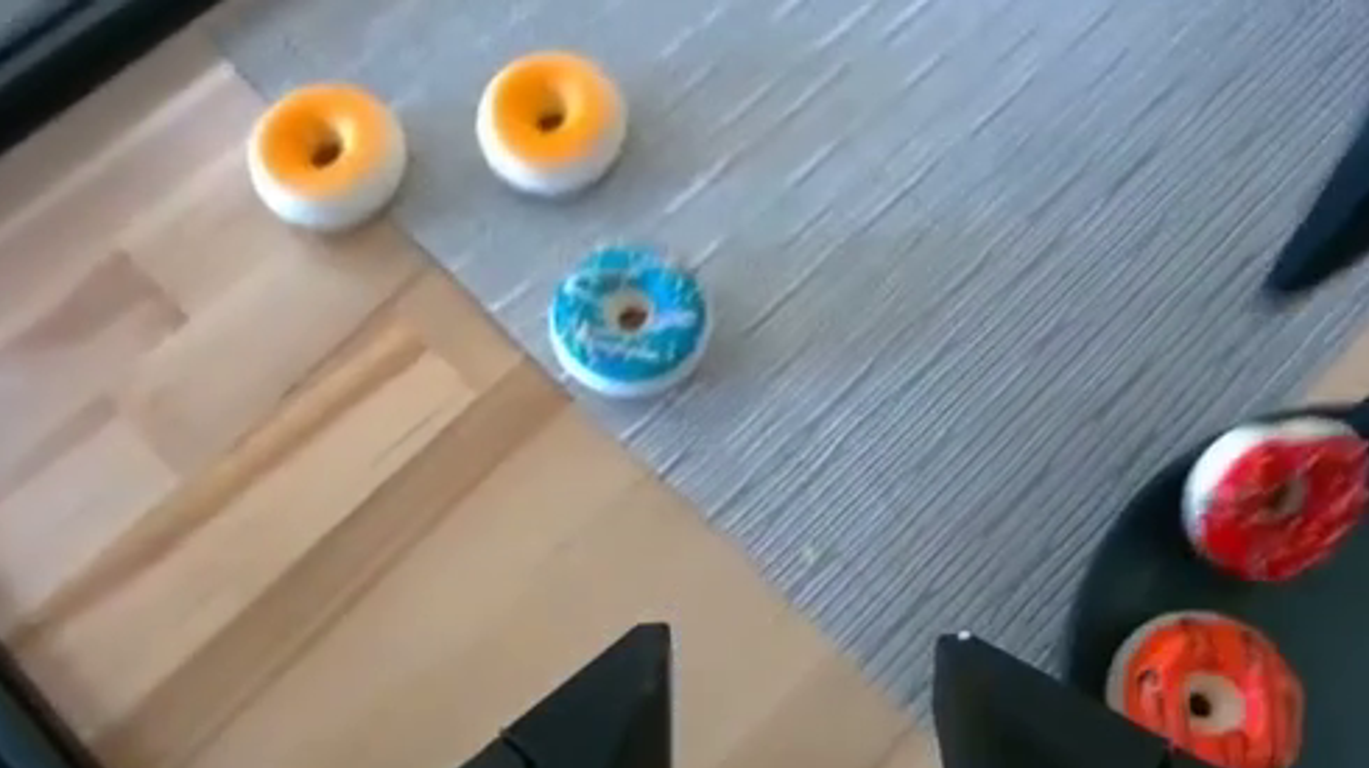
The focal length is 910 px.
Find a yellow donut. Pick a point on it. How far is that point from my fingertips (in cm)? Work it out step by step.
Where the fingertips would meet: pixel (817, 670), depth ≈ 11.0 cm
Yellow donut: pixel (325, 143), depth ≈ 30.6 cm
Forward = object depth − fingertip depth = 30.6 − 11.0 = 19.6 cm
Right of the fingertips ≈ -14.9 cm
Down from the fingertips ≈ -14.5 cm
Distance = √(forward² + right² + down²) = √(19.6² + (-14.9)² + (-14.5)²) = 28.6 cm
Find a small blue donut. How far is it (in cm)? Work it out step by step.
Position in the image: (630, 305)
Opposite edges: (551, 321), (708, 321)
Size in the image = 708 − 551 = 157 px
Real size ≈ 4.9 cm
Depth = focal length × real size / size in the image = 910 × 4.9 / 157 = 28.4 cm
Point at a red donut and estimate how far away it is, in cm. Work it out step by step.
Position in the image: (1280, 476)
Opposite edges: (1267, 426), (1291, 577)
Size in the image = √((1291 − 1267)² + (577 − 426)²) = 153 px
Real size ≈ 4.5 cm
Depth = focal length × real size / size in the image = 910 × 4.5 / 153 = 26.8 cm
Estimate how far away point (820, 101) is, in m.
0.350
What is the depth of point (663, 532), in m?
0.300
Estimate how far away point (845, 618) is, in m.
0.294
